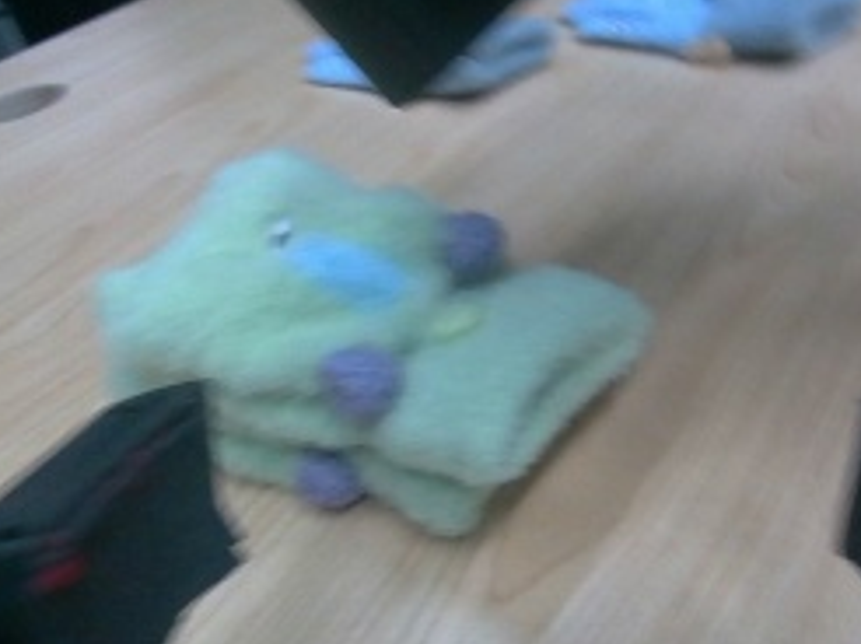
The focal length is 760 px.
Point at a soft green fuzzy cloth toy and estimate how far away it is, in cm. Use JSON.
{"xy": [404, 362], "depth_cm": 17.4}
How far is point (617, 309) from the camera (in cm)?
19.1
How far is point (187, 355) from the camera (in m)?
0.172
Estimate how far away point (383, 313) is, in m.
0.173
